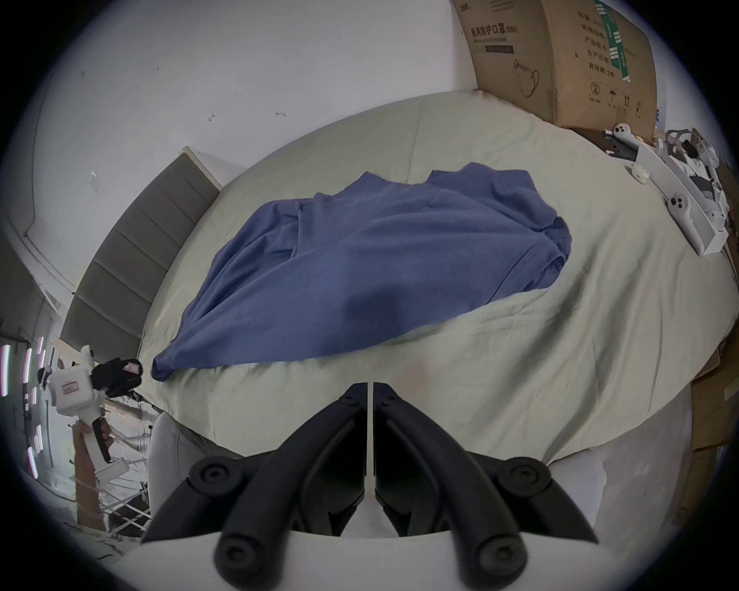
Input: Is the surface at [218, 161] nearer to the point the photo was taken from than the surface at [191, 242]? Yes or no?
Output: No.
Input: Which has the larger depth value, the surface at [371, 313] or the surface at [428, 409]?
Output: The surface at [371, 313].
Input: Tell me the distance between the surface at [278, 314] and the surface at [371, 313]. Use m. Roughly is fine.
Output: 0.12 m.
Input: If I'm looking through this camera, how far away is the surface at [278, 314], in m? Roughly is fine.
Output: 0.24 m.
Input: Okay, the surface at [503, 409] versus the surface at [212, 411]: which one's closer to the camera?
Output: The surface at [503, 409].
